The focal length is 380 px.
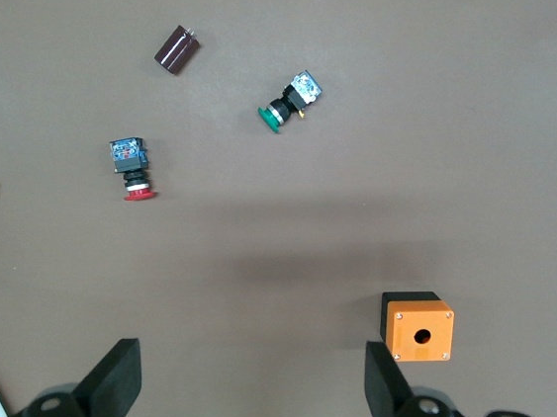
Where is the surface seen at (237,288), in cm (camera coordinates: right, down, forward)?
(-5.8, 11.4, 54.8)

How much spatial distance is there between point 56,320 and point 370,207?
0.483m

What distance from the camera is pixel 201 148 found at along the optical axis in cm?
51.0

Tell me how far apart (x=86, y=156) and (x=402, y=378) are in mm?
508

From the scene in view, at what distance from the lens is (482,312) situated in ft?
1.818

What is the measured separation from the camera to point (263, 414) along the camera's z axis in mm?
590

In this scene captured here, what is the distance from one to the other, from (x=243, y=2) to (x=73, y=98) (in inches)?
9.90

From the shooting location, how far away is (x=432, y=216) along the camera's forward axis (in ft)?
1.725

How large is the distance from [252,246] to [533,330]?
17.12 inches

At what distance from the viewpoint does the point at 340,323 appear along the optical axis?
559mm

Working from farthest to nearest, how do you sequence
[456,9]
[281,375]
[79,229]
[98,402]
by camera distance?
[281,375]
[79,229]
[456,9]
[98,402]

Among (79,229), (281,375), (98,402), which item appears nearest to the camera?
(98,402)

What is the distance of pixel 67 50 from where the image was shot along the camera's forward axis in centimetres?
48.5

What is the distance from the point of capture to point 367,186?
51.8 centimetres

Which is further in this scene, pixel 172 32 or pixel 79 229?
pixel 79 229

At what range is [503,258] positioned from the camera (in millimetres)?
537

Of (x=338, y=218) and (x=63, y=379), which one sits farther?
(x=63, y=379)

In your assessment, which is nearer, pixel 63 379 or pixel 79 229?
pixel 79 229

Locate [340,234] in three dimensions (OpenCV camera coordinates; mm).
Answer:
(86, 37, 532)

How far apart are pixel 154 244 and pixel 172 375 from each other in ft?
0.677

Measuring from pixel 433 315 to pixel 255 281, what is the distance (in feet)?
0.793

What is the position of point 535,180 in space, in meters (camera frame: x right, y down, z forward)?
(0.350, -0.038, 0.515)

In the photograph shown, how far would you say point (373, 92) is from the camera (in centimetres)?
49.3
